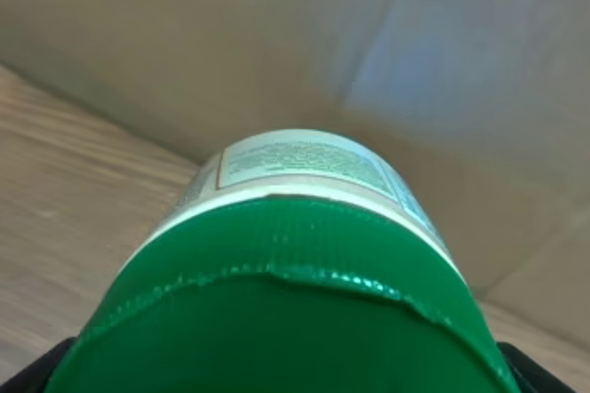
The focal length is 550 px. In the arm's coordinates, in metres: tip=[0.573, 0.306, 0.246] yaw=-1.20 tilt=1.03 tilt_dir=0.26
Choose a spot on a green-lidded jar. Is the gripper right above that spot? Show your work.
Green-lidded jar: at (284, 354)
Where the gripper would land: (291, 370)
Offset right in the picture ≈ -0.006 m
Offset up in the picture ≈ -0.006 m, ignoring height (the point only appears above the landing spot because of the viewpoint)
Picture right, in the arm's axes = (cos(yaw), sin(yaw)) = (cos(-1.20), sin(-1.20)) = (0.362, -0.932)
Picture up, in the arm's axes = (-sin(yaw), cos(yaw)) = (0.932, 0.362)
Move = offset right * picture right + offset up * picture up = -0.006 * (0.362, -0.932) + (-0.006) * (0.932, 0.362) = (-0.008, 0.003) m
Target = tip + move = (0.573, 0.306) + (-0.008, 0.003) = (0.565, 0.309) m
Length of the move = sqrt((-0.008)^2 + 0.003^2) = 0.009 m
Lined up (within 0.02 m)? 0.009 < 0.02, so yes
